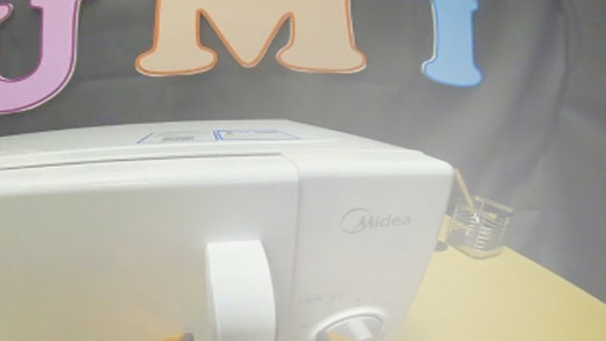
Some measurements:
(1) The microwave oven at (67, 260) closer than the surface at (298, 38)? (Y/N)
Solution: Y
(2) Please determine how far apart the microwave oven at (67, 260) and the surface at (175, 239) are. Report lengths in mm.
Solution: 48
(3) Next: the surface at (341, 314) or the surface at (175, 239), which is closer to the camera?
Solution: surface at (175, 239)
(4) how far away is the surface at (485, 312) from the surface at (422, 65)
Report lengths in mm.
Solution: 477
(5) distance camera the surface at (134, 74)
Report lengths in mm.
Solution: 465
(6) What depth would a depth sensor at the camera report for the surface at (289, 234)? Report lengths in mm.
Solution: 136
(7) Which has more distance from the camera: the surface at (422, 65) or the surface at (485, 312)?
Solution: surface at (422, 65)
